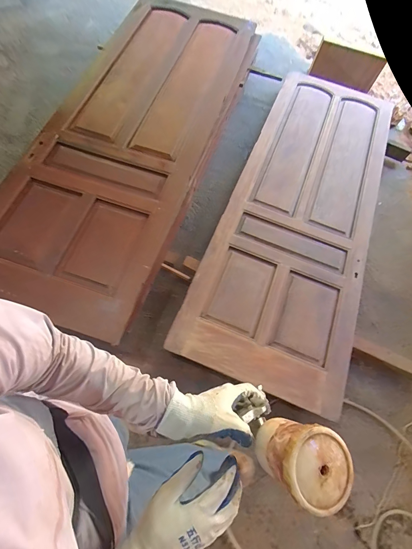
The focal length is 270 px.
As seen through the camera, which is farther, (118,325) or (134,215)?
(134,215)

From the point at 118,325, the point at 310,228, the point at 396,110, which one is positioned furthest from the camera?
the point at 396,110

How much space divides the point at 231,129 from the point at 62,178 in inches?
49.88

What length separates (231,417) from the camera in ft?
1.174

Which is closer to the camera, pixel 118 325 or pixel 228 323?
pixel 118 325

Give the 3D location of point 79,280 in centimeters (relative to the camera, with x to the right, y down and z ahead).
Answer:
(-55.9, 2.7, 117.2)

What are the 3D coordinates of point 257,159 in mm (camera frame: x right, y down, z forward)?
(325, -724, 1677)

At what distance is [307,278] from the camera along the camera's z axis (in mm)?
1419

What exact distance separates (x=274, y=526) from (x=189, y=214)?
1561mm

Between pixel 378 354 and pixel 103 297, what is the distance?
1375 millimetres

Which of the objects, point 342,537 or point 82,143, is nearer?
point 342,537

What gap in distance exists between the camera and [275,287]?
1.388m

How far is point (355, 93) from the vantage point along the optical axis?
2022mm

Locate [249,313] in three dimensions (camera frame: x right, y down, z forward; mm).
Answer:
(215, 195, 1314)

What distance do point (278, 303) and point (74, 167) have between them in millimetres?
1259

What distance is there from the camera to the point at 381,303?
149.8 cm

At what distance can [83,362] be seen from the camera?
0.339 meters

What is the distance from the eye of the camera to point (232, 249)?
145.3 cm

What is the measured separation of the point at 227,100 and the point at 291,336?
4.684ft

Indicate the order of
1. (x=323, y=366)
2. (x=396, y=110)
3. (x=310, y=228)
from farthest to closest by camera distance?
1. (x=396, y=110)
2. (x=310, y=228)
3. (x=323, y=366)

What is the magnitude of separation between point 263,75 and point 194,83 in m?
0.768

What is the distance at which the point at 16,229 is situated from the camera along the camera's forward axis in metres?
1.224

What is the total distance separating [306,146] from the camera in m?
1.776
